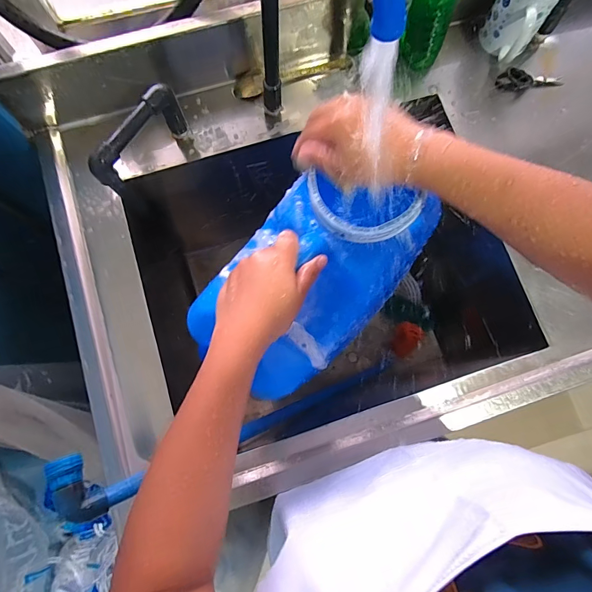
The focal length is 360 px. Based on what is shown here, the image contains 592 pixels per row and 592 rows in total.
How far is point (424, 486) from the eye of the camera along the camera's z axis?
0.27 meters

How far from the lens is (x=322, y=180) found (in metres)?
0.38

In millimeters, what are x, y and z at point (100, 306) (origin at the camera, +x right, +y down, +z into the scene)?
(-271, 15, 504)

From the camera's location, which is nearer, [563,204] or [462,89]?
[563,204]

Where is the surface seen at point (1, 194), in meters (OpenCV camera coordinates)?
(-0.510, -0.175, 0.628)

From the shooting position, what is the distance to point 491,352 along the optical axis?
74.7 centimetres

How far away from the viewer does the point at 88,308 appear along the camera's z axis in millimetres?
500

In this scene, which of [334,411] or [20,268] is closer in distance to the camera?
[334,411]

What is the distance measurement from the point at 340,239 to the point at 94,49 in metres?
0.48

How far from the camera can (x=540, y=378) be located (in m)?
0.50

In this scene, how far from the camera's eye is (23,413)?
47.7cm

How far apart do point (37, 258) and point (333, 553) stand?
71.5 centimetres

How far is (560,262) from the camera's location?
0.955 feet

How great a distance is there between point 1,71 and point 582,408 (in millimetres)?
1793

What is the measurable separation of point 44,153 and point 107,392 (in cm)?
37.6

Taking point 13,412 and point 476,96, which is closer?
point 13,412

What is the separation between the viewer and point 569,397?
133.9cm

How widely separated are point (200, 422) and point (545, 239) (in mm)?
312

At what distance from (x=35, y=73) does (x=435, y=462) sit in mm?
687

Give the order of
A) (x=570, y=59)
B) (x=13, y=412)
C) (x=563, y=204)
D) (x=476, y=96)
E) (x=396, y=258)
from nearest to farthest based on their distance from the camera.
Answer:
(x=563, y=204), (x=396, y=258), (x=13, y=412), (x=476, y=96), (x=570, y=59)

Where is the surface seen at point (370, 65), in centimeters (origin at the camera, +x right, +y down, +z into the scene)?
(4.9, -15.4, 24.1)

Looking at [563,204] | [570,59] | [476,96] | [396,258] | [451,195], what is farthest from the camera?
[570,59]

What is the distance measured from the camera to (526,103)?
23.72 inches
